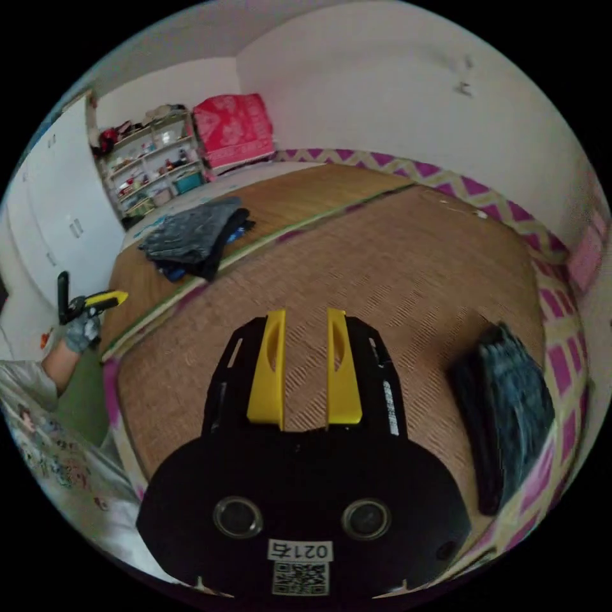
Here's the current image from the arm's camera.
distance from pixel (x=433, y=331) to pixel (x=252, y=180) (centimetres): 195.1
pixel (x=433, y=331)-to-pixel (x=320, y=167) depth gap (centimetres): 120.2
pixel (x=189, y=263) depth (from camera) (centimetres): 52.6
distance camera to pixel (x=438, y=180) (centimetres): 110.5
